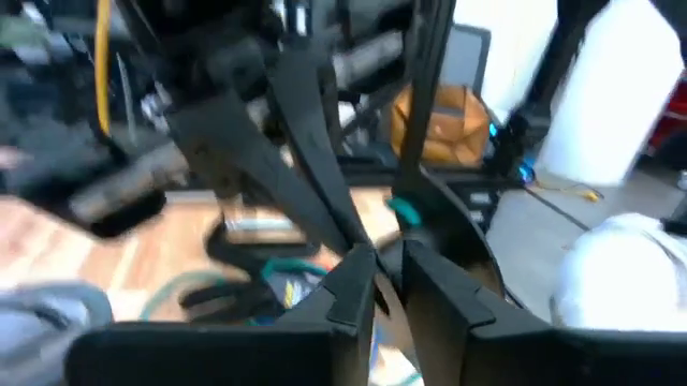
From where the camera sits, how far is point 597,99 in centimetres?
280.3

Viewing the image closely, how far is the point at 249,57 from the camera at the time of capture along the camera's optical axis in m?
0.15

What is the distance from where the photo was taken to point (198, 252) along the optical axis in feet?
1.42

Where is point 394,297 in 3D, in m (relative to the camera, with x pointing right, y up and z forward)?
(0.014, -0.030, 0.105)

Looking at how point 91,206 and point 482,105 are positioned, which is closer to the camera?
point 91,206

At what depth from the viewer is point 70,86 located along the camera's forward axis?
181.9cm

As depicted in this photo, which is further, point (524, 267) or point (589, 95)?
point (589, 95)

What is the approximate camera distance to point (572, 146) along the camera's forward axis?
3.03 meters

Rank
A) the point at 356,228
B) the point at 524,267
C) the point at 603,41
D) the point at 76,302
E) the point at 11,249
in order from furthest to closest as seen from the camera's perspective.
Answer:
the point at 603,41, the point at 524,267, the point at 11,249, the point at 76,302, the point at 356,228

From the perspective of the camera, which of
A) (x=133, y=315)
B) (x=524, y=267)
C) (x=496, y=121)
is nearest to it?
(x=133, y=315)

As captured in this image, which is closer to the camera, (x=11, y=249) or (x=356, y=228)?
(x=356, y=228)

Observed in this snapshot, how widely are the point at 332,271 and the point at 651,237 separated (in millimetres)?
830

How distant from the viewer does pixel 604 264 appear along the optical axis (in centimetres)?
57.0

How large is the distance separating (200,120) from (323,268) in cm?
29.6

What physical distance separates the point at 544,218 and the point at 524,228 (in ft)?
0.95

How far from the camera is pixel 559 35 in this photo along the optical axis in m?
0.58

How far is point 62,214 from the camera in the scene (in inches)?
5.44

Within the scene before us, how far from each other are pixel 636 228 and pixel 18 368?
901 millimetres

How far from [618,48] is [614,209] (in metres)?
1.24

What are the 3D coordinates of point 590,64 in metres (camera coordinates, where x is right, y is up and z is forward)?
(1.955, 1.056, 2.752)

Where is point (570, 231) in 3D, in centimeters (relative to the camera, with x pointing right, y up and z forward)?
(141.5, -21.8, 217.9)

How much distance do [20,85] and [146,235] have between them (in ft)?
8.49

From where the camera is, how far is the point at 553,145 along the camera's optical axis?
313.9cm
